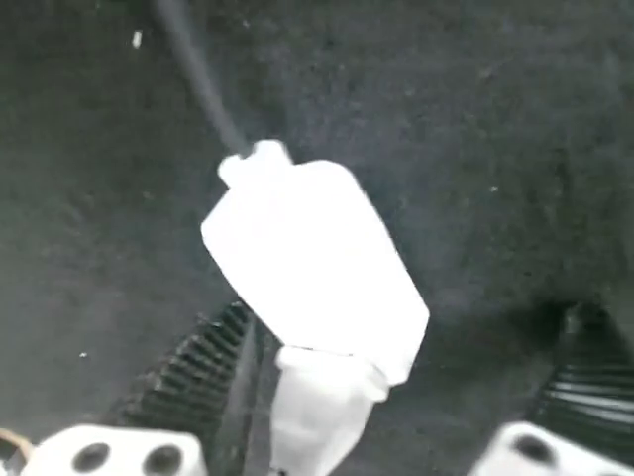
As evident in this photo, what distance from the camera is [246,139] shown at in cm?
9.7

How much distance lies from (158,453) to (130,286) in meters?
0.060

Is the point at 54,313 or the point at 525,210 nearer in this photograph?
the point at 525,210

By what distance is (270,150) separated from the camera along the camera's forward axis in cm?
9.1

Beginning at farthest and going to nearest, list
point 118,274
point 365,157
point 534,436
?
point 118,274 > point 365,157 > point 534,436

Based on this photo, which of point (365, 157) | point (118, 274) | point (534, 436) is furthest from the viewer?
point (118, 274)

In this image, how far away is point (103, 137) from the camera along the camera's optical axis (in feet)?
0.331

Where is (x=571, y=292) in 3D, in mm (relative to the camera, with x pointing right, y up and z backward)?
(60, -14, -105)

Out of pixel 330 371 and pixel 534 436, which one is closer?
pixel 534 436

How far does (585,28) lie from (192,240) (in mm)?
92

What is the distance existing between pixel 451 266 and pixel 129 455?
7.6cm

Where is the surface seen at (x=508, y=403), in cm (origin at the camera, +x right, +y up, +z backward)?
(5.5, -4.8, -12.6)

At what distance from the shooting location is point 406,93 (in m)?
0.087

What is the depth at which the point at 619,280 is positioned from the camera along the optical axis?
0.102m

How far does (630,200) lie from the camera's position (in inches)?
3.63

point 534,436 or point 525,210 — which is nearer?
point 534,436

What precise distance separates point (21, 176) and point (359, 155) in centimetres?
8.2

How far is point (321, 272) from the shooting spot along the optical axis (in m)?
0.095

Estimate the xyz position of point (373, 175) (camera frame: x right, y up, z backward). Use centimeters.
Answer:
(1.3, 1.2, -9.7)

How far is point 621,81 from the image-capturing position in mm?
81

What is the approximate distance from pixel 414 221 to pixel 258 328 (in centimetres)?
4.7

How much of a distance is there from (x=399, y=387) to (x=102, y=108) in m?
0.104

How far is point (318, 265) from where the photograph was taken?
0.094 metres
